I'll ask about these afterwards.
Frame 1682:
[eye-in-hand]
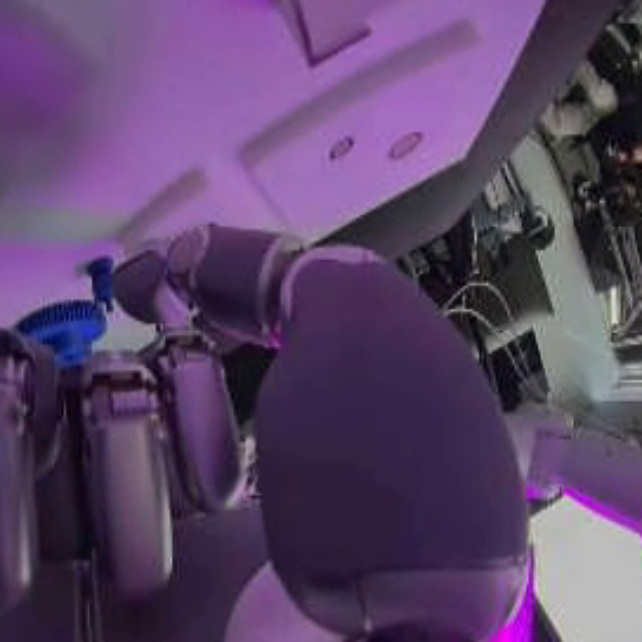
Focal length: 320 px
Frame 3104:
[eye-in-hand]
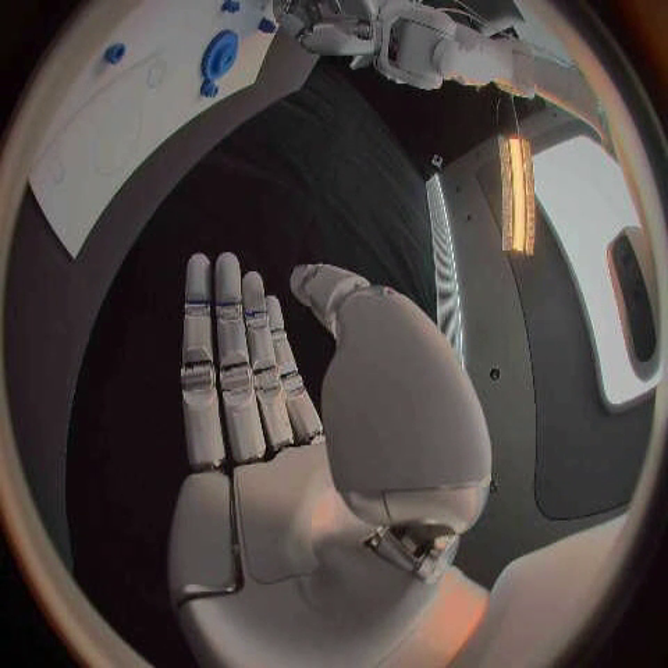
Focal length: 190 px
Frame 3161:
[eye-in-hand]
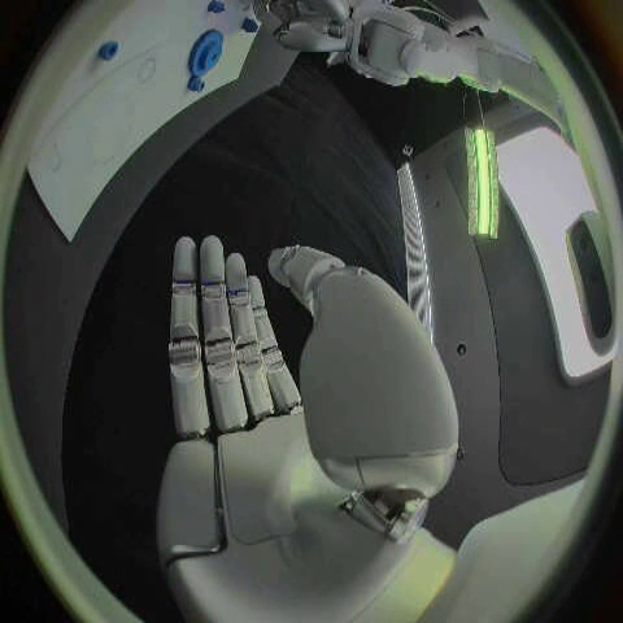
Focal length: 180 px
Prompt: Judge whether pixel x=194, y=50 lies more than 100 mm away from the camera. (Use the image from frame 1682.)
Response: No

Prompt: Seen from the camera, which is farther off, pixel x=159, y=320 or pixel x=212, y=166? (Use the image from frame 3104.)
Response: Pixel x=212, y=166

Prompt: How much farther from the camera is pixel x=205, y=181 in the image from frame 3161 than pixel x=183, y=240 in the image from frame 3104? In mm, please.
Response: 46 mm

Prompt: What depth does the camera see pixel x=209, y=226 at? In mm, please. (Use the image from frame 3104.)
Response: Approximately 267 mm

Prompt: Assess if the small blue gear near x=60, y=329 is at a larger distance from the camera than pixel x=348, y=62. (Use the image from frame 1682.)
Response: Yes

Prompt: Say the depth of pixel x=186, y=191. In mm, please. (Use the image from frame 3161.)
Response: Approximately 260 mm

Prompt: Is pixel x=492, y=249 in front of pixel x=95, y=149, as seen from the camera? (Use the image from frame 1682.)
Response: No

